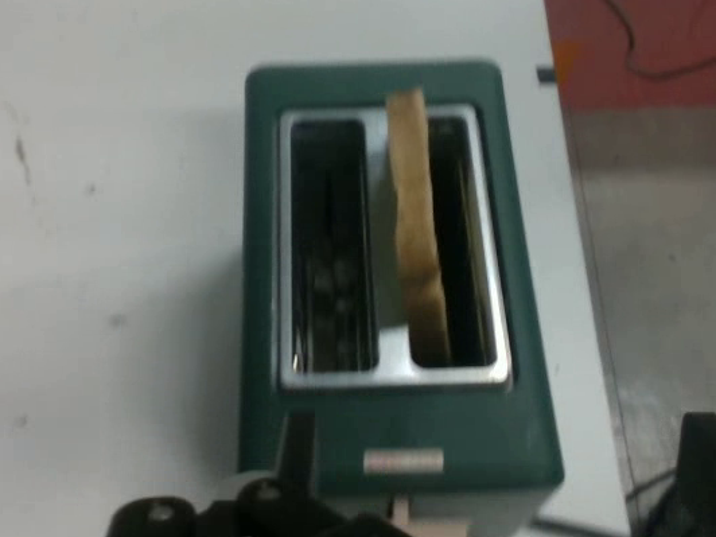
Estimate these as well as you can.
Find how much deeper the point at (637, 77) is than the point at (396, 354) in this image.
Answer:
1.02m.
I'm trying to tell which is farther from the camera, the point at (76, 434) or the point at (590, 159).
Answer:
The point at (590, 159).
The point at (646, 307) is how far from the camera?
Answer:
1.20m.
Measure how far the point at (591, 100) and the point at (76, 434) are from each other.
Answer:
1.13m.
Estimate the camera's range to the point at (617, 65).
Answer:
1.31m.
